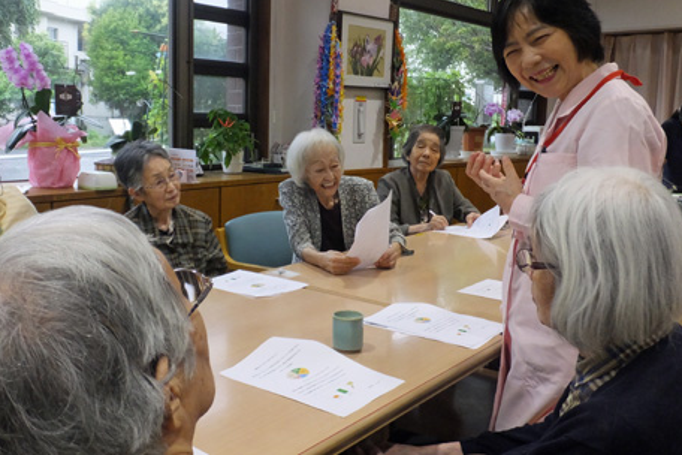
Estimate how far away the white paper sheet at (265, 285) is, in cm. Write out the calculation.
Edges: (216, 277), (298, 290)
True size ≈ 28.9 cm
Apparent size = sqrt((298 - 216)^2 + (290 - 277)^2) = 83 px
Focal length ≈ 660 px
Depth = focal length * true size / apparent size = 660 * 28.9 / 83 = 229.8 cm
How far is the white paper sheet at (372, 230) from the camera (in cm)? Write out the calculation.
Edges: (391, 191), (365, 268)
True size ≈ 30.2 cm
Apparent size = sqrt((391 - 365)^2 + (268 - 191)^2) = 81 px
Depth = focal length * true size / apparent size = 660 * 30.2 / 81 = 246.1 cm
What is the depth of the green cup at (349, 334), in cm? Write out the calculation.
Edges: (348, 309), (348, 353)
True size ≈ 10.8 cm
Apparent size = 353 - 309 = 44 px
Depth = focal length * true size / apparent size = 660 * 10.8 / 44 = 162.0 cm
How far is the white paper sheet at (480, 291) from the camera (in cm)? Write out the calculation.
Edges: (458, 290), (502, 297)
True size ≈ 15.5 cm
Apparent size = sqrt((502 - 458)^2 + (297 - 290)^2) = 45 px
Depth = focal length * true size / apparent size = 660 * 15.5 / 45 = 227.3 cm
